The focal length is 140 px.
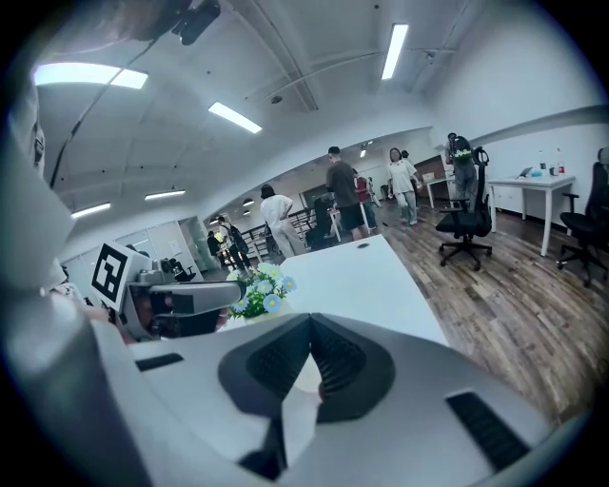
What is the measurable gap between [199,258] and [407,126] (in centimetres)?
786.4

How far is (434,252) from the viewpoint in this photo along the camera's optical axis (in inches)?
61.53

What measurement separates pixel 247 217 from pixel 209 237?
57.70 inches

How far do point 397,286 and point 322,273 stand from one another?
0.297 metres

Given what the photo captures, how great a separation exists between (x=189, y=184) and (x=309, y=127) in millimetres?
4496

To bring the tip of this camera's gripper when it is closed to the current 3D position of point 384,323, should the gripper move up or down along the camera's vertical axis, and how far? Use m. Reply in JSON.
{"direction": "down", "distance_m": 0.116}

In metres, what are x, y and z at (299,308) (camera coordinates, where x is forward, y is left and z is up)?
(0.409, 0.025, -0.199)

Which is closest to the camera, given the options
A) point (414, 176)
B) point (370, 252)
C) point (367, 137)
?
point (370, 252)

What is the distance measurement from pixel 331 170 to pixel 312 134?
7.354ft

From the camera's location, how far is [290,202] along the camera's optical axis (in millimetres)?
2404

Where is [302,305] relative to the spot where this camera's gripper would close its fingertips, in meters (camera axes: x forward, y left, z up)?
(0.313, 0.010, -0.141)

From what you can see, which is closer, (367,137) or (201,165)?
(367,137)

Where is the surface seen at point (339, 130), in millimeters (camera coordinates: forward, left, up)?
(3032, -793, 2807)

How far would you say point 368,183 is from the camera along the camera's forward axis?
312.5cm

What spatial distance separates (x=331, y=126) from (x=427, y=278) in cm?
381.9

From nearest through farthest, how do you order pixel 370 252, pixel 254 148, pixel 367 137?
pixel 370 252 → pixel 367 137 → pixel 254 148

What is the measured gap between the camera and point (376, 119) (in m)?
2.708

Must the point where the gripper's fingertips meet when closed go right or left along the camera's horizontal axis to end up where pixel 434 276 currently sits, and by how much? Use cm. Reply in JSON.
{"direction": "right", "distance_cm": 134.5}

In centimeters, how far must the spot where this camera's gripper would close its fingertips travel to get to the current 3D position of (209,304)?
9.9

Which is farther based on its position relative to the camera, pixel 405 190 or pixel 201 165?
pixel 201 165

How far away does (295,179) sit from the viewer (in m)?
4.438

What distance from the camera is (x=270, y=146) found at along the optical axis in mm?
3392

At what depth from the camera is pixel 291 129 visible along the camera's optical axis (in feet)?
10.386

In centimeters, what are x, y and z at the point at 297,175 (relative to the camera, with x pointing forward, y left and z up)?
(438.5, 32.9, 216.9)

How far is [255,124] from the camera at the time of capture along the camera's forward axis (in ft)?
6.870

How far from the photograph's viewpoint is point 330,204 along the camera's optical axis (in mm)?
3409

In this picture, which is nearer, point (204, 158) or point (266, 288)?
point (266, 288)
